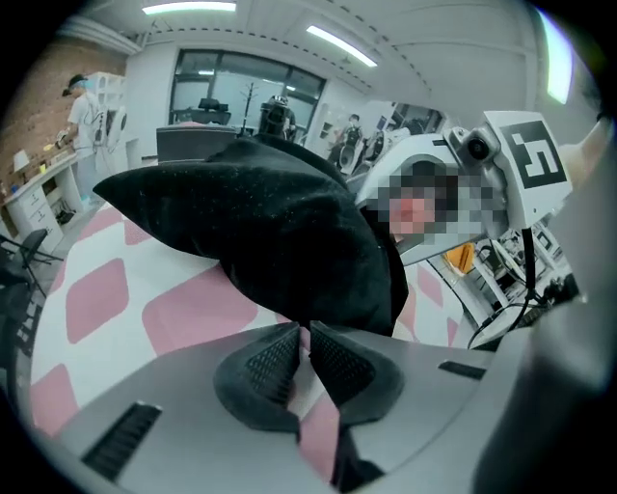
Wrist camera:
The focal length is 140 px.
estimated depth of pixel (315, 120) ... 298.1 cm.
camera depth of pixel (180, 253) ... 12.3 cm.
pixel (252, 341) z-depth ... 6.8 cm.
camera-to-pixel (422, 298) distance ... 17.9 cm.
